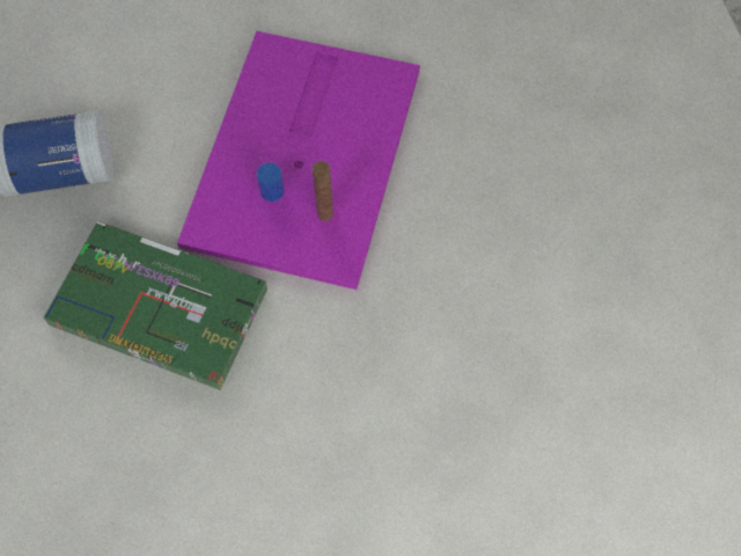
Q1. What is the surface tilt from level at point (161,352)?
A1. 0°.

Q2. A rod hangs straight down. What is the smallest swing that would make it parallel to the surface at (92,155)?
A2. 44°.

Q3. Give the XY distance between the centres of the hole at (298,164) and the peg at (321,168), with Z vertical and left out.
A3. 1.8 inches.

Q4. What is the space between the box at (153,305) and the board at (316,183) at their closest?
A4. 0.3 inches.

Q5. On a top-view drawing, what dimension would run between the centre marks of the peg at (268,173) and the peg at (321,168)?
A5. 1.7 inches.

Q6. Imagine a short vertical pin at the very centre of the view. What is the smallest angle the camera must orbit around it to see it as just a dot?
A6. 24°.

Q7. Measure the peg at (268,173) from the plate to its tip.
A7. 1.0 inches.

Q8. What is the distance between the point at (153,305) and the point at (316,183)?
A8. 5.5 inches.

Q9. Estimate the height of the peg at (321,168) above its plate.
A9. 2.5 inches.

